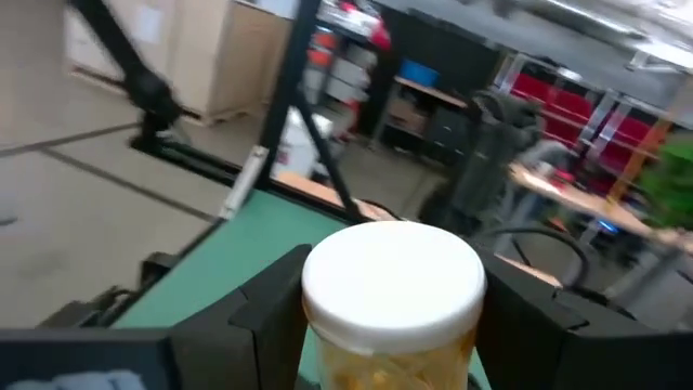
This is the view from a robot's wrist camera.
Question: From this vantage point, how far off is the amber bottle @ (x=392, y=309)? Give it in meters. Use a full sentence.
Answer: The amber bottle @ (x=392, y=309) has a depth from the camera of 0.08 metres.

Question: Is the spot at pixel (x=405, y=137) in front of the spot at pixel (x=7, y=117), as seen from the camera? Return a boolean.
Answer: false

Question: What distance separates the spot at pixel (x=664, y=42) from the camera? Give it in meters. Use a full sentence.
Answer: The camera's distance to the spot at pixel (x=664, y=42) comes out to 3.60 metres.

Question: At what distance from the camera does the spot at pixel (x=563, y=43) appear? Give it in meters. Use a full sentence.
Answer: The spot at pixel (x=563, y=43) appears at a camera distance of 3.89 metres.

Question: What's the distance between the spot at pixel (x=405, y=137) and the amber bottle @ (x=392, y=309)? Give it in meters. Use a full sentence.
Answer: As the crow flies, the spot at pixel (x=405, y=137) to the amber bottle @ (x=392, y=309) is 4.22 metres.

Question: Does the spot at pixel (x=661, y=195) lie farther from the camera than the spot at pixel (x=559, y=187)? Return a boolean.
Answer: false

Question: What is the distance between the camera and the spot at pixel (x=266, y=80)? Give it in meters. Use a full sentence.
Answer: In camera coordinates, the spot at pixel (x=266, y=80) has a depth of 3.76 metres.

